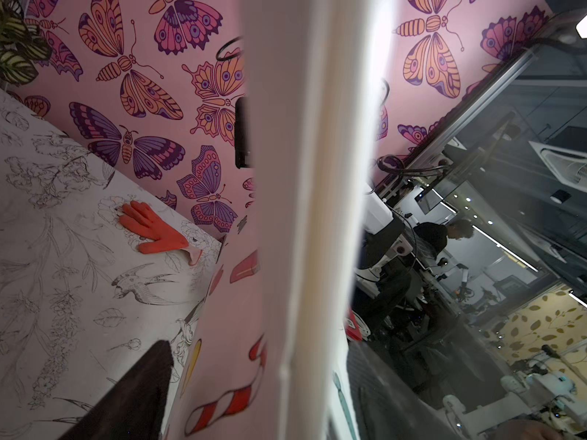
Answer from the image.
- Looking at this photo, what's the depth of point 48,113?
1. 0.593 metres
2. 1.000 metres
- 1.
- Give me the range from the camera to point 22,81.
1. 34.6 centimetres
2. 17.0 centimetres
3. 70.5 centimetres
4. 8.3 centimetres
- 1.
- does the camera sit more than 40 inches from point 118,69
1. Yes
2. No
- 2.
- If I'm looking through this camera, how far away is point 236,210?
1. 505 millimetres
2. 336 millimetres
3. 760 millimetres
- 3.
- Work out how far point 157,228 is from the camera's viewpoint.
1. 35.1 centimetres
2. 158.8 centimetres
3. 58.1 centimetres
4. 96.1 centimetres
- 3.
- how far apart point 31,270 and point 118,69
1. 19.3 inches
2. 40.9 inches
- 1.
